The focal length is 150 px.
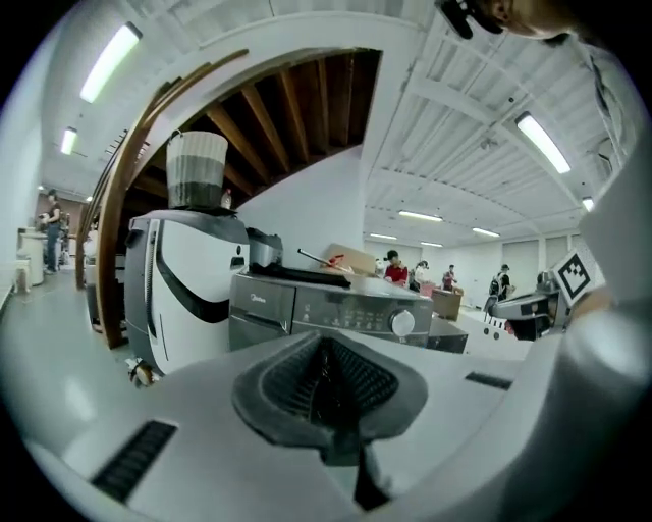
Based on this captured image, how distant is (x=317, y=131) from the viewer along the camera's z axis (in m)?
1.355

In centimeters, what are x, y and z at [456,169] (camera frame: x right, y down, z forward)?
(226.4, -154.1, 192.2)

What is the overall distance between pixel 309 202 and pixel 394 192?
7.949 ft

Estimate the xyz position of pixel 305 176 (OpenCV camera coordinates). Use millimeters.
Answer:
(-252, -1067, 1835)

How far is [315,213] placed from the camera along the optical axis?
1884 millimetres

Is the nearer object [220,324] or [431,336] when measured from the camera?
[220,324]

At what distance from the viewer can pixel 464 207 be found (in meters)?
3.100

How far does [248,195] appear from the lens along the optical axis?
5.751ft

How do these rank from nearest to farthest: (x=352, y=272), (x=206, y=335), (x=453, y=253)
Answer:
1. (x=206, y=335)
2. (x=352, y=272)
3. (x=453, y=253)

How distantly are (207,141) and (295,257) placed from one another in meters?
1.481

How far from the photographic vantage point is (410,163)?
215.6 cm

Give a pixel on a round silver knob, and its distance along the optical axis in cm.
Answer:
[403, 322], 35.6 cm

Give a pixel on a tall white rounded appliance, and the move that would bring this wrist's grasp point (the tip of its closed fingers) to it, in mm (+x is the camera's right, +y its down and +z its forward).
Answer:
[188, 275], offset (-590, 16, 422)

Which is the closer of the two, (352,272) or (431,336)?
(431,336)

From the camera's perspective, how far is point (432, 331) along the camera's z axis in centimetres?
80.7

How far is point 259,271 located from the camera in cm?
51.2

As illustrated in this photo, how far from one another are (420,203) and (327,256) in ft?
10.868

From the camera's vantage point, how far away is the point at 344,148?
175.5cm

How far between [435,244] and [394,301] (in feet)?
23.154
